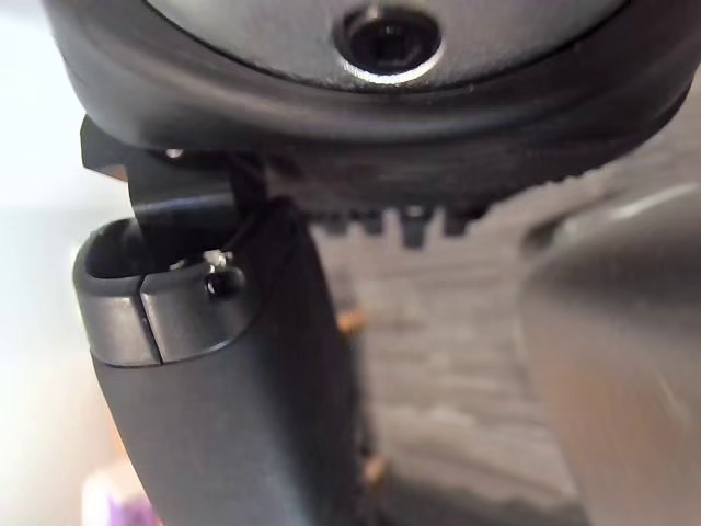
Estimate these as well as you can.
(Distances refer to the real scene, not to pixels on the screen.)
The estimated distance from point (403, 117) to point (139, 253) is 2.1 in.
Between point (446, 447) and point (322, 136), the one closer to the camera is point (322, 136).
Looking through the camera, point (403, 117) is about 1.9 in away.
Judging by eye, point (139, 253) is 2.4 in from the camera.
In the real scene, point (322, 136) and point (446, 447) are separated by 35.5 in, point to point.
